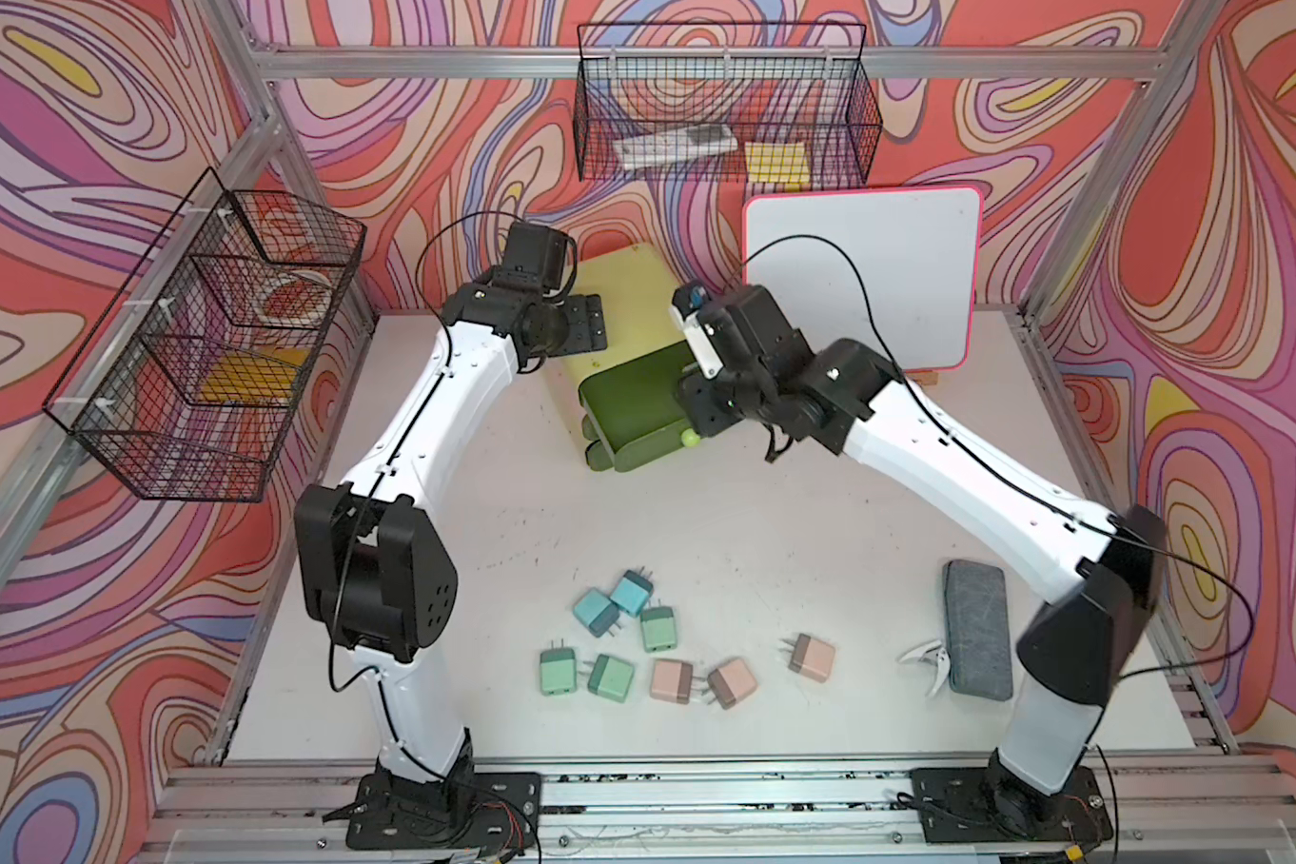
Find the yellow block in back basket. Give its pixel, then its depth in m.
(788, 167), 0.839 m
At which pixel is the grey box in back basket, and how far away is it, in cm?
(680, 145), 90.8 cm
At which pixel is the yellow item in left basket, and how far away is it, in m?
(261, 377), 0.729 m
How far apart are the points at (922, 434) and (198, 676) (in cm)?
86.2
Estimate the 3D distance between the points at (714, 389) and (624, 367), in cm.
20.4
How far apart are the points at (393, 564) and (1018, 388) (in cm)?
99.5
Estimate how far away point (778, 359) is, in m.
0.581
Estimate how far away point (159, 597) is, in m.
0.772
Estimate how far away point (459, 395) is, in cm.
55.0
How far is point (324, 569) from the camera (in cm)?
49.2
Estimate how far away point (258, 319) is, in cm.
83.7
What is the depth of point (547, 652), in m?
0.850
